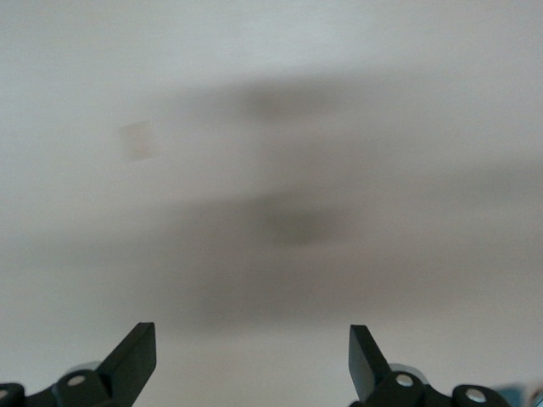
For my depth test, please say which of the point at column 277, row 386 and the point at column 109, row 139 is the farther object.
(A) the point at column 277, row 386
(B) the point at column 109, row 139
A
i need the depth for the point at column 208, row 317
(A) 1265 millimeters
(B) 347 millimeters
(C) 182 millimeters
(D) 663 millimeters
B
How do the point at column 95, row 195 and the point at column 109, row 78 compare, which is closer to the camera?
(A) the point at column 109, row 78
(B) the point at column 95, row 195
A
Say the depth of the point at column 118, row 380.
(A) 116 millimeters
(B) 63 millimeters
A
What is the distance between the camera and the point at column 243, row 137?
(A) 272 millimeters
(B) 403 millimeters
A
